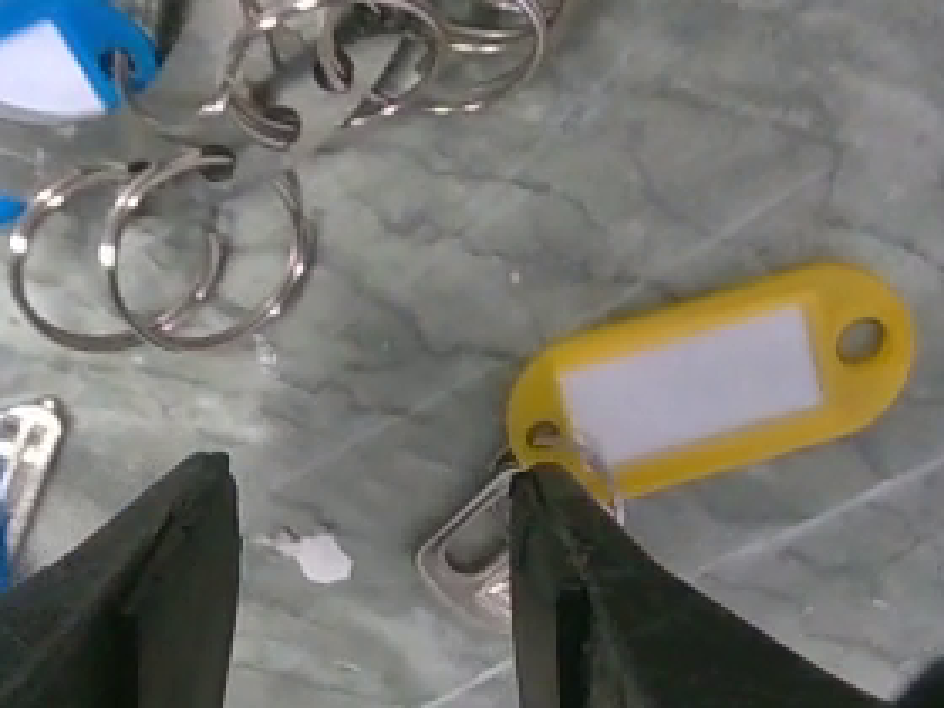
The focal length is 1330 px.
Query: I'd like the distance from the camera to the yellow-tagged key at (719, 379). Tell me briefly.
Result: Roughly 15.6 cm from the viewpoint.
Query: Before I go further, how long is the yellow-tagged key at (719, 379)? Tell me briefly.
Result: 5.0 cm, roughly.
